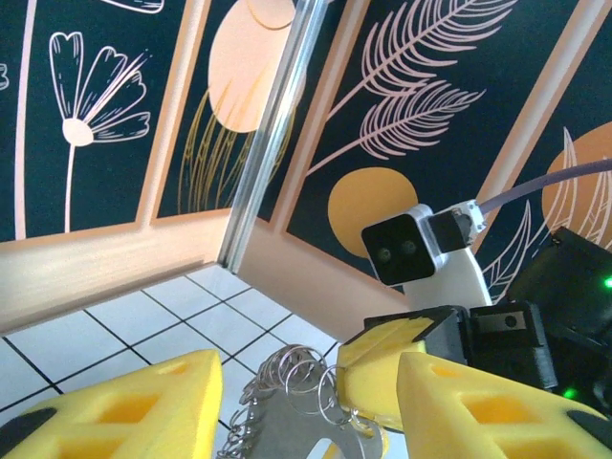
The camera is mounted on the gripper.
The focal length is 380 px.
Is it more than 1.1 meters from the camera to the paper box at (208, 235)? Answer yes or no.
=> not in view
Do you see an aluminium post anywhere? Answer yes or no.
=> yes
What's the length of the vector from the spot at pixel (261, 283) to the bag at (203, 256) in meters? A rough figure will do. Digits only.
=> bag not found
